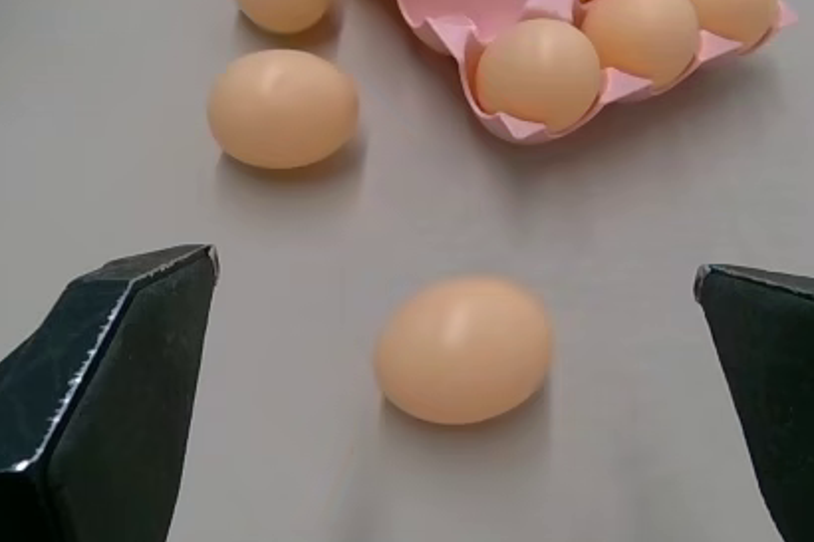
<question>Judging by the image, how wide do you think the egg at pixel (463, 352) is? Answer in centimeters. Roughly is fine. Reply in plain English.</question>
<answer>I'd say 4 centimeters.</answer>
